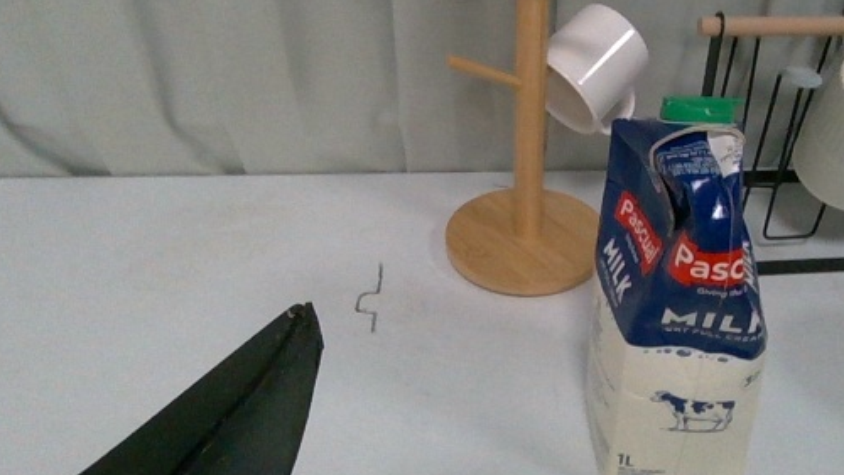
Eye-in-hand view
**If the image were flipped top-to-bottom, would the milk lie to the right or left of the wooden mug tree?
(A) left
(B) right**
B

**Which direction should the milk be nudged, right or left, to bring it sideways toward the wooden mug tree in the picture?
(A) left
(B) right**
A

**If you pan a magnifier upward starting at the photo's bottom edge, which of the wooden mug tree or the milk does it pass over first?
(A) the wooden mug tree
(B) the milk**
B

